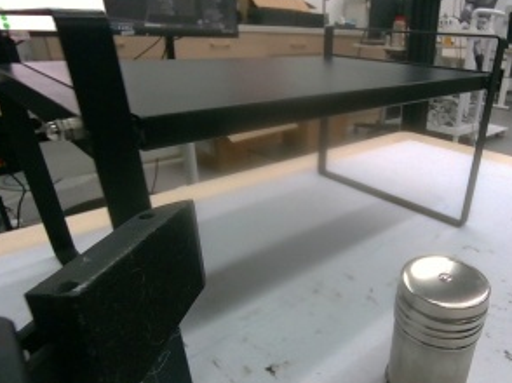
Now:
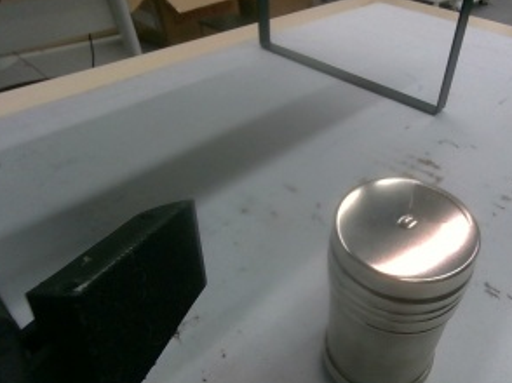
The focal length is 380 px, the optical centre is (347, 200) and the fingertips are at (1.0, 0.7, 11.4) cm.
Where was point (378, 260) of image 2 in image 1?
[429, 296]
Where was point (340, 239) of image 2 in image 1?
[407, 286]
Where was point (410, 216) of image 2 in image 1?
[447, 275]
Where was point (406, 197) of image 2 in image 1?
[445, 266]
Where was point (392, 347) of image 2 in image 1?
[439, 362]
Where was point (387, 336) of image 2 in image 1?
[435, 352]
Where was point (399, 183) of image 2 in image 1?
[441, 259]
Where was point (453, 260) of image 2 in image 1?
[475, 297]
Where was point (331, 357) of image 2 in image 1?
out of view
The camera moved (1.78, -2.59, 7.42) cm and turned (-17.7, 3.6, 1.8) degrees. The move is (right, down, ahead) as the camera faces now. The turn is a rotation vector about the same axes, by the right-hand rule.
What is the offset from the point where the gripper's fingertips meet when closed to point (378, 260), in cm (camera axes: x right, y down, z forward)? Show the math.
Match in image 1: (429, 296)
Lens distortion: small
Corrected for the turn = (429, 296) rotated by (17.7, -3.6, -1.8) degrees = (403, 174)
Shift in y = 174 - 260 = -86 px
Pixels from centre = 174 - 200 = -26 px
Depth = (focal length * move down - pixels from centre * move ahead) / shift = (380 * (-2.59) - (-26) * 7.42) / (-86) = (-984.2 - (-192.92)) / (-86) = -791.28 / (-86) = 9.2 cm
Right of the camera = (x - centre x) * depth / focal length = (378 - 347) * 9.2 / 380 = 0.8 cm
Down from the camera = (y - centre y) * depth / focal length = (260 - 200) * 9.2 / 380 = 1.5 cm
Offset = (right, down, depth) - fingertips = (0.8, 1.5, 9.2) - (1.0, 0.7, 11.4) = (-0.2, 0.8, -2.2) cm
Would closing now pinch that exact spot? yes
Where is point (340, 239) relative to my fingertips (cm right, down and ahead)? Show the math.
Match in image 1: (407, 286)
Lens distortion: small
Corrected for the turn = (407, 286) rotated by (17.7, -3.6, -1.8) degrees = (382, 165)
Shift in y = 165 - 239 = -74 px
Pixels from centre = 165 - 200 = -35 px
Depth = (focal length * move down - pixels from centre * move ahead) / shift = (380 * (-2.59) - (-35) * 7.42) / (-74) = (-984.2 - (-259.7)) / (-74) = -724.5 / (-74) = 9.8 cm
Right of the camera = (x - centre x) * depth / focal length = (340 - 347) * 9.8 / 380 = -0.2 cm
Down from the camera = (y - centre y) * depth / focal length = (239 - 200) * 9.8 / 380 = 1.0 cm
Offset = (right, down, depth) - fingertips = (-0.2, 1.0, 9.8) - (1.0, 0.7, 11.4) = (-1.2, 0.3, -1.6) cm
Would closing now pinch that exact spot? yes
